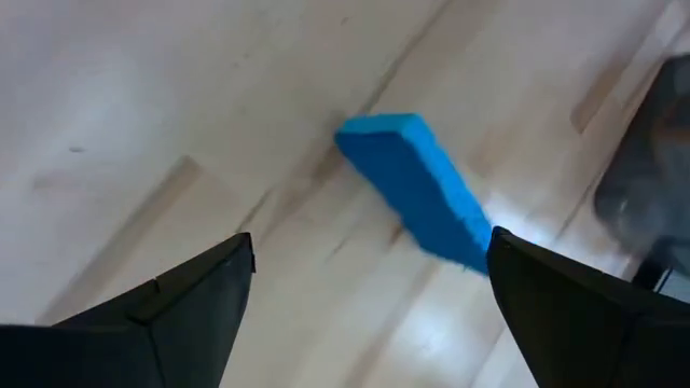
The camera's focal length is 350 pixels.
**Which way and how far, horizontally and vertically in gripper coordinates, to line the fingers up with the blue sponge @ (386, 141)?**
0.9 cm right, then 2.1 cm up

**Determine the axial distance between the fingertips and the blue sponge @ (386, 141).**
About 6.2 cm

